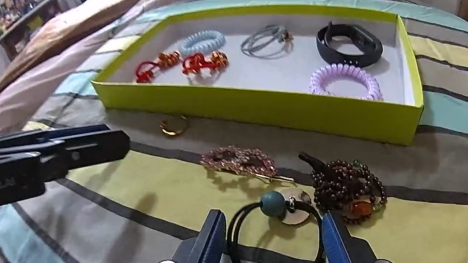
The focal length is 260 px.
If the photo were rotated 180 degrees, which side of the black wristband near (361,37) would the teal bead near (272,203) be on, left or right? right
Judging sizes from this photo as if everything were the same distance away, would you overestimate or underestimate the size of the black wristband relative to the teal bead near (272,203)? underestimate
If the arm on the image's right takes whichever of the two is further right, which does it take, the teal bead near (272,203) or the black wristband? the black wristband
